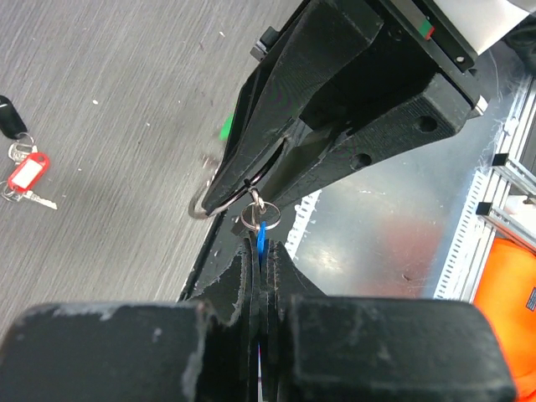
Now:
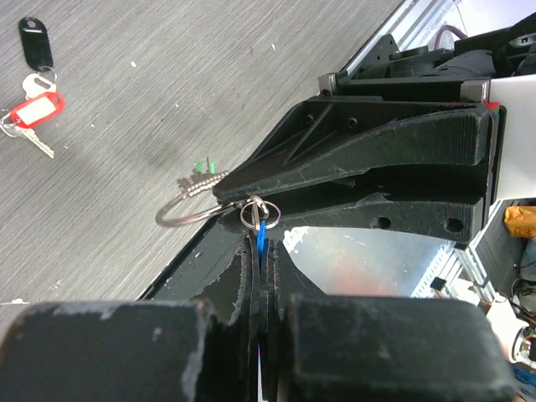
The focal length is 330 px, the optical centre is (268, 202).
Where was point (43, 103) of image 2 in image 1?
[31, 165]
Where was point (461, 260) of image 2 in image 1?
[505, 177]
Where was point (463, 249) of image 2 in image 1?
[503, 165]
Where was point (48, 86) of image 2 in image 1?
[30, 149]
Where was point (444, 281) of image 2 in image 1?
[490, 204]
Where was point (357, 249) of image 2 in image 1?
[379, 200]
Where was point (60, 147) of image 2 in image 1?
[60, 198]
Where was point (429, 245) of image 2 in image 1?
[461, 172]
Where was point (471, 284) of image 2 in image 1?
[526, 197]
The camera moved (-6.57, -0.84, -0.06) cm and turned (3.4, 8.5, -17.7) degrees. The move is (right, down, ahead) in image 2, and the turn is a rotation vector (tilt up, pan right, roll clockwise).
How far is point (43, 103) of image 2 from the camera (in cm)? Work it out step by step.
In image 1: (31, 165)
Lens distortion: small
Without the rotation = (31, 165) rotated by (-3.4, -8.5, 17.7) degrees = (-25, 95)
Parallax in x = -25 - 43 = -68 px
Pixels from centre = -25 - 268 = -293 px
Depth = (focal length * move right - pixels from centre * move ahead) / parallax = (330 * (-6.57) - (-293) * (-0.06)) / (-68) = (-2168.1 - 17.58) / (-68) = -2185.68 / (-68) = 32.1 cm
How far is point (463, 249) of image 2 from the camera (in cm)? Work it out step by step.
In image 1: (503, 165)
Lens distortion: small
Without the rotation = (503, 165) rotated by (-3.4, -8.5, 17.7) degrees = (434, 247)
Parallax in x = 434 - 463 = -29 px
Pixels from centre = 434 - 268 = 166 px
Depth = (focal length * move right - pixels from centre * move ahead) / parallax = (330 * (-6.57) - 166 * (-0.06)) / (-29) = (-2168.1 - (-9.96)) / (-29) = -2158.14 / (-29) = 74.4 cm
